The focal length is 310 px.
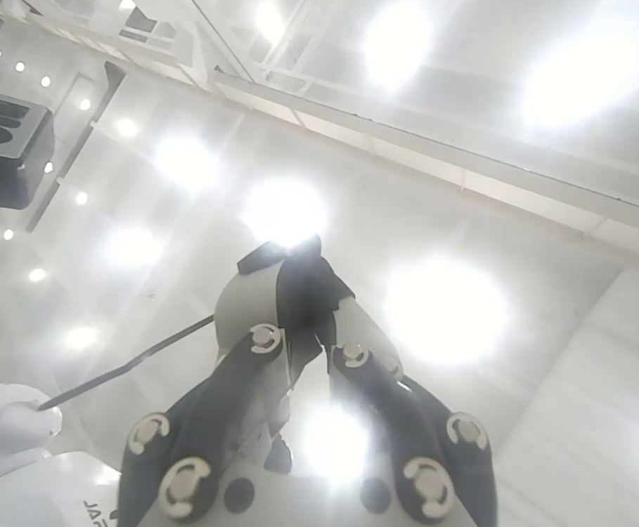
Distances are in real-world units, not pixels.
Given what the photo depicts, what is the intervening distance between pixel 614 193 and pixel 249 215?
4236 millimetres

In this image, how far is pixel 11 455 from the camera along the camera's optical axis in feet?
1.25

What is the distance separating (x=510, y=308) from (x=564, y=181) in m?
1.53

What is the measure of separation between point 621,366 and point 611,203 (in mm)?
1879

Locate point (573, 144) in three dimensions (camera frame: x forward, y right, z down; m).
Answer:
(3.426, 2.706, -1.262)

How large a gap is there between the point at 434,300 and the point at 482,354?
0.86 metres

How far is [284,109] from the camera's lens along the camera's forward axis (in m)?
4.41

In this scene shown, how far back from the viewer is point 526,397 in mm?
3770

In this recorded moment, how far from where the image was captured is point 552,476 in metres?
3.64

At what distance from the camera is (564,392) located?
12.183 feet

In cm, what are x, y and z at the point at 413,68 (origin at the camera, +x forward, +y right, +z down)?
(391.2, 114.6, -236.9)

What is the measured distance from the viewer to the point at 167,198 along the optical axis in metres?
4.76

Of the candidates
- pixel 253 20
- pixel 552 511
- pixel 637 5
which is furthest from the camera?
pixel 253 20

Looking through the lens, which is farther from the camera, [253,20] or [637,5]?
[253,20]

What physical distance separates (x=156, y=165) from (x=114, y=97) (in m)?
1.57

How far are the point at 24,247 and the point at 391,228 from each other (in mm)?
5815

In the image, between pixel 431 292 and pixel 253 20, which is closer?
pixel 431 292

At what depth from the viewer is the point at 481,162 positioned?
3668mm

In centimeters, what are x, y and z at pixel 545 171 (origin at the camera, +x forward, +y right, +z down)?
(348.9, 246.7, -99.1)

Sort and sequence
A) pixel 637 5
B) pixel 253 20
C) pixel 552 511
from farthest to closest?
pixel 253 20 → pixel 552 511 → pixel 637 5

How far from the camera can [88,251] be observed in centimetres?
484.0

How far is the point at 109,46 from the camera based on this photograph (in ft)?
17.24
